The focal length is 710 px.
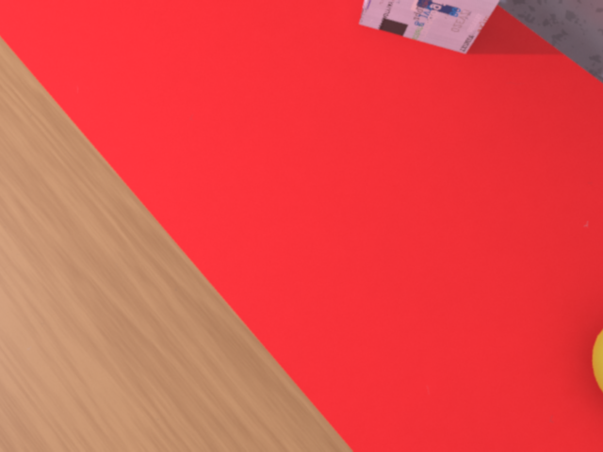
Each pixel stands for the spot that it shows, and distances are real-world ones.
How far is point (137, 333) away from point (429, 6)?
0.32 metres

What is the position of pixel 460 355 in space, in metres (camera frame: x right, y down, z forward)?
(0.108, 0.088, 0.490)

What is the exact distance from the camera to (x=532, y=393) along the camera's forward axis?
488 millimetres

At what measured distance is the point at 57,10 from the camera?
535 mm

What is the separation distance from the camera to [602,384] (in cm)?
46.9

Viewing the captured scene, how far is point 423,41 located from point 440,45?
0.01 m

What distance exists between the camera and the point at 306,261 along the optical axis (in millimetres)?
497

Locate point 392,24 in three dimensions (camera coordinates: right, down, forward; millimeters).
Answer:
(71, -158, 560)

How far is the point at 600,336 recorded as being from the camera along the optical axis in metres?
0.48

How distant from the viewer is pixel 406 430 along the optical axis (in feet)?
1.53

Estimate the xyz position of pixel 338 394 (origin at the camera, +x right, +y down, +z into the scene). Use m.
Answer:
(0.024, 0.110, 0.469)

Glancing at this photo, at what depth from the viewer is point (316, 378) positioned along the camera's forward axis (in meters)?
0.47

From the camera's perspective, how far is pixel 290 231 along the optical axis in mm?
502

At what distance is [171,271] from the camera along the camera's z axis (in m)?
0.48
